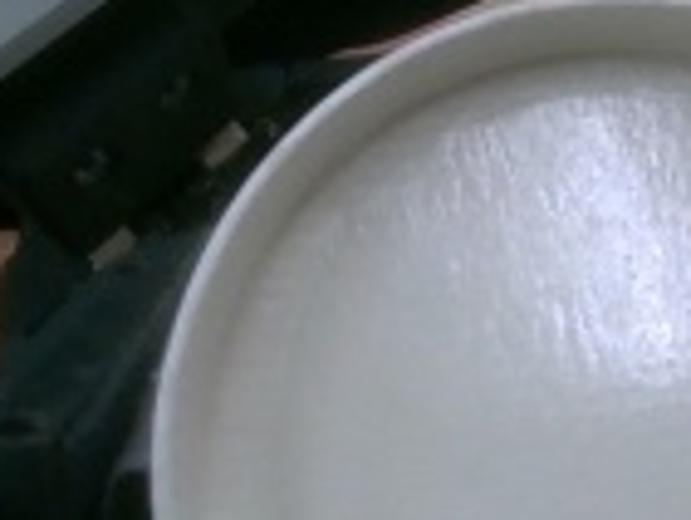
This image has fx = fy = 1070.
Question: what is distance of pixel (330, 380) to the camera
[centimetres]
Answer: About 7.8 centimetres from the camera.

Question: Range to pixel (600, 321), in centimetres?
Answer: I'd say 7.6 centimetres.

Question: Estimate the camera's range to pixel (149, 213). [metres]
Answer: Maybe 0.194 metres.

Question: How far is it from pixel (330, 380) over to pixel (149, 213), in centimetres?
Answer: They're about 12.2 centimetres apart.

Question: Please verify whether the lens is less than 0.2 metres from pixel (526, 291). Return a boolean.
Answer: true

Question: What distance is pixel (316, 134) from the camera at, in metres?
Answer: It's about 0.079 metres away.

